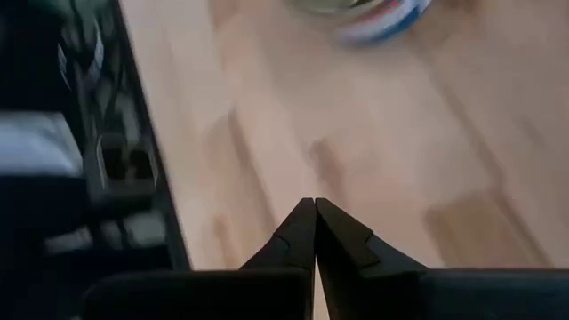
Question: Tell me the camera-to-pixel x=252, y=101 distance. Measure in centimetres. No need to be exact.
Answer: Depth: 21 centimetres.

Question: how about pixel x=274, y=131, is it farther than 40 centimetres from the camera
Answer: nope

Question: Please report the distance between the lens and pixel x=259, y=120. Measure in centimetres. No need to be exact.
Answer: The depth is 21 centimetres.

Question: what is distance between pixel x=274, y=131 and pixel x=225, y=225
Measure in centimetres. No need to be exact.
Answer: About 8 centimetres apart.

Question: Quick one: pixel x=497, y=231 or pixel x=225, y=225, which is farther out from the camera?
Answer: I'd go with pixel x=225, y=225.

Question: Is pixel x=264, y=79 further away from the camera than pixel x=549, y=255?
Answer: yep

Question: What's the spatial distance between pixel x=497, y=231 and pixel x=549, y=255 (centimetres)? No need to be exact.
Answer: About 2 centimetres.

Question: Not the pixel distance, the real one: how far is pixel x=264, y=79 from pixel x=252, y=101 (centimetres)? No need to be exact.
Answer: Straight line: 2 centimetres.

